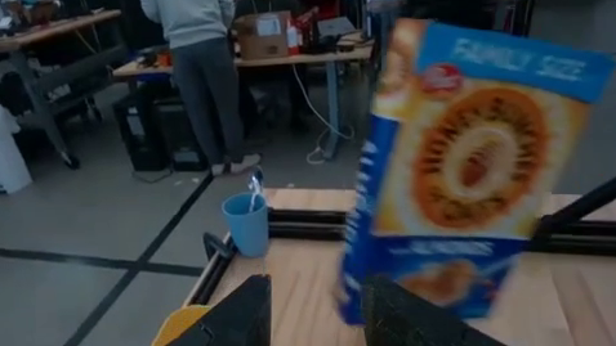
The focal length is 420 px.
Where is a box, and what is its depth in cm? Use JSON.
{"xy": [259, 27], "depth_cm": 261.1}
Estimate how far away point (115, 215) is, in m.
2.678
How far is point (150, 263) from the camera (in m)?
2.206
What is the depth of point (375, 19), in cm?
260.8
